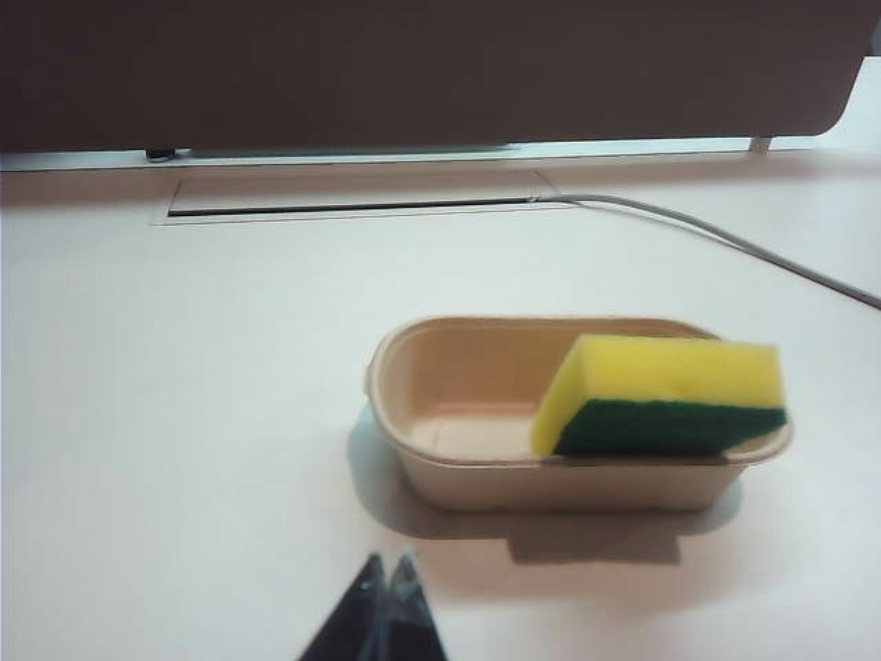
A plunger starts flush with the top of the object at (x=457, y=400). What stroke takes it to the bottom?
0.05 m
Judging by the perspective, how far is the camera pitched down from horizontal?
33°
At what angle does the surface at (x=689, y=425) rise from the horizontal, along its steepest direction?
64°
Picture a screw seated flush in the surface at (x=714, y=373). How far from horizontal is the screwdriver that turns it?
56°
